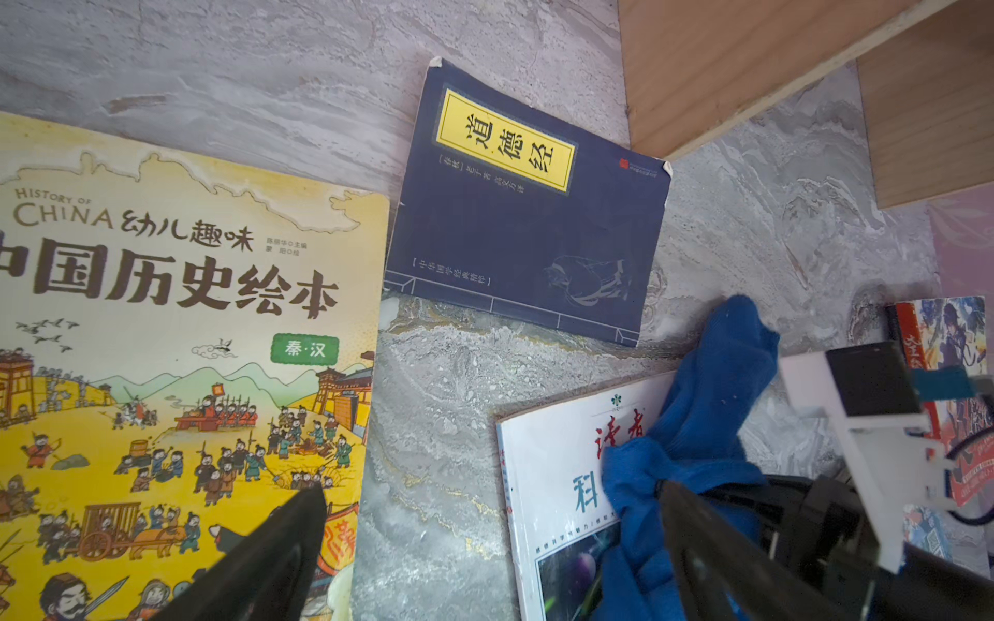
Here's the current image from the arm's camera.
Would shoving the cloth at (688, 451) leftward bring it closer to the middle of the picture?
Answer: Yes
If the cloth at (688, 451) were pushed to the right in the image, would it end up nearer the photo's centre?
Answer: No
